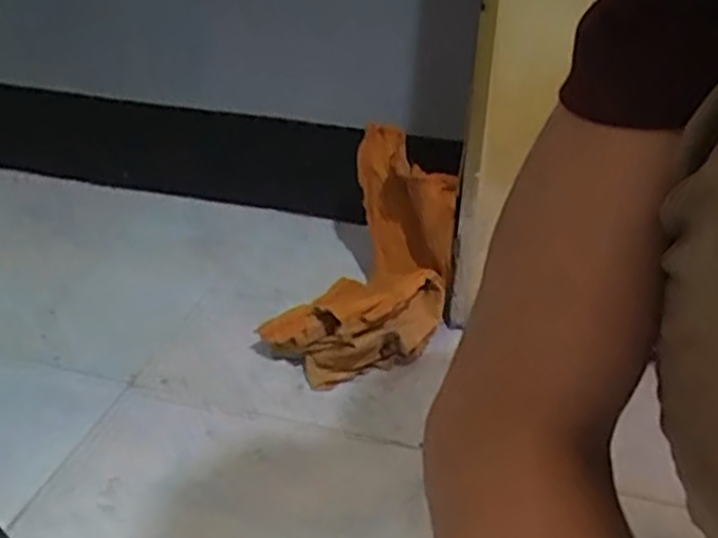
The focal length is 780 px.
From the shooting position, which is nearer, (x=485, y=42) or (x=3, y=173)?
(x=485, y=42)

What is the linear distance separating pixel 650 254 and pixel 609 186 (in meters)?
0.025

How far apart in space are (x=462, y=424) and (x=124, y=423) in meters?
0.474

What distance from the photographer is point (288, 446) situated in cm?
69.2

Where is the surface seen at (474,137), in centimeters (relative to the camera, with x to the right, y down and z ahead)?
(10.5, -11.9, 70.6)

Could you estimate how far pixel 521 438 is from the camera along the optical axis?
288 millimetres

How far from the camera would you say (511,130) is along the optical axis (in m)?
0.693

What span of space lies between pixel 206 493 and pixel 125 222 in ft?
1.694

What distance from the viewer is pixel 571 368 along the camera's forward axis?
0.277 metres

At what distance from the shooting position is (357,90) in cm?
100.3

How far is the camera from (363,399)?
73.1 centimetres

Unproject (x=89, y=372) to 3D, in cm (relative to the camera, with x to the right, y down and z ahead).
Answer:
(-27.1, 10.4, 78.5)

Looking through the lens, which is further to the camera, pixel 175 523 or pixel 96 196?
pixel 96 196

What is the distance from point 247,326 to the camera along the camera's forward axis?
2.665ft

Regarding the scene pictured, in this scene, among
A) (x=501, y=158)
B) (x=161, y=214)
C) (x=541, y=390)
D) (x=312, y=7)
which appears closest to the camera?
(x=541, y=390)

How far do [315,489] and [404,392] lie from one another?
0.431 feet

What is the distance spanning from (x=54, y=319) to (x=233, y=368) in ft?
0.754

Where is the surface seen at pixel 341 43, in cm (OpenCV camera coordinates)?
(-2.1, -25.8, 89.4)

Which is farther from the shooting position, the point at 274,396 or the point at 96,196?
the point at 96,196

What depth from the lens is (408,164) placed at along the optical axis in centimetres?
77.6

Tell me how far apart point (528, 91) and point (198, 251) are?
1.464 feet

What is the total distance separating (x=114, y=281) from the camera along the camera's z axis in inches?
36.97

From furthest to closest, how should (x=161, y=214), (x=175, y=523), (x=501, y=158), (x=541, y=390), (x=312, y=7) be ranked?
(x=161, y=214) → (x=312, y=7) → (x=501, y=158) → (x=175, y=523) → (x=541, y=390)
